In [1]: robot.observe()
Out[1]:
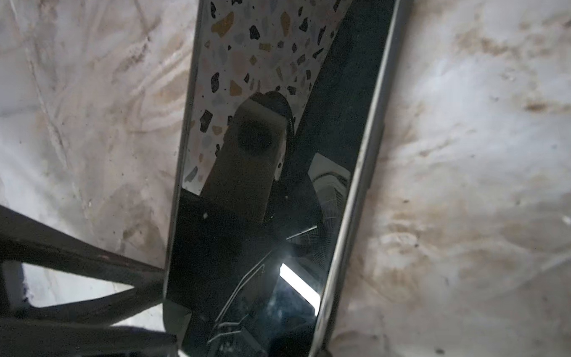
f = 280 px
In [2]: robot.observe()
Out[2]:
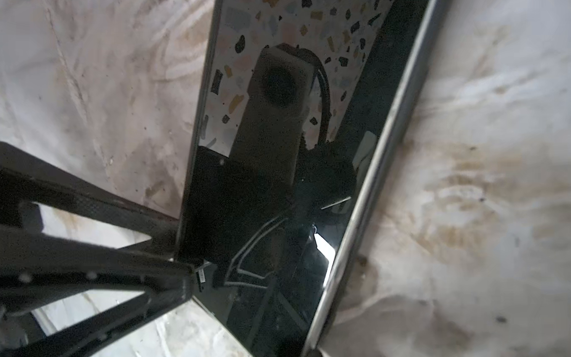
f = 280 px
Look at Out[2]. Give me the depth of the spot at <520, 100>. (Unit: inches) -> 2.8 in
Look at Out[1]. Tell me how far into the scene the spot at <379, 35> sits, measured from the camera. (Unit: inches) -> 3.2 in
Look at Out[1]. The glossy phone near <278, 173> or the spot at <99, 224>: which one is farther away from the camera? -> the spot at <99, 224>
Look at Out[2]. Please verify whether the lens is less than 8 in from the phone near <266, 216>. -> yep
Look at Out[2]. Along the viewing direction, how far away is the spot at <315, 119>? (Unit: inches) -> 3.5 in
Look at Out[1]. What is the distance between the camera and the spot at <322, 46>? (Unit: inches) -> 3.5 in
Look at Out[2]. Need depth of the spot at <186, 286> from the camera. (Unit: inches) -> 4.2 in
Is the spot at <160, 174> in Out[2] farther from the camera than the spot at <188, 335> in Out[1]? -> yep
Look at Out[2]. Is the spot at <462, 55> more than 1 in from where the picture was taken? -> yep
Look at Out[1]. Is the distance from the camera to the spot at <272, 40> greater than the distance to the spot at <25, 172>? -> nope
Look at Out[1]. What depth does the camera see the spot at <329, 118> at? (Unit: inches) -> 3.5 in
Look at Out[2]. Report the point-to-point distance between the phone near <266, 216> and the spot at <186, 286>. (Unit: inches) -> 1.6 in
